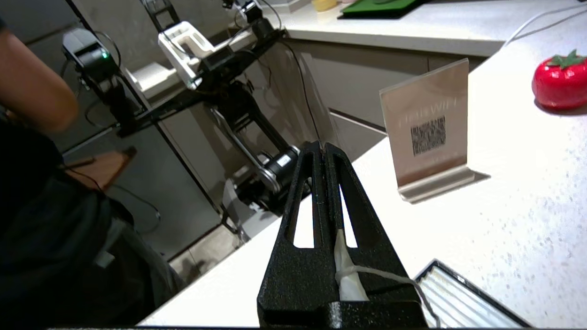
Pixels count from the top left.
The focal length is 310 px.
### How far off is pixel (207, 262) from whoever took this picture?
1.535 metres.

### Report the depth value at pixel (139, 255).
0.564 metres.

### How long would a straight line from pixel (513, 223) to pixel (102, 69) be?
0.910 metres.

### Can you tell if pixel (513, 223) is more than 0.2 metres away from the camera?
Yes.

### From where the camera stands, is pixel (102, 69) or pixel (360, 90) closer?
Pixel (102, 69).

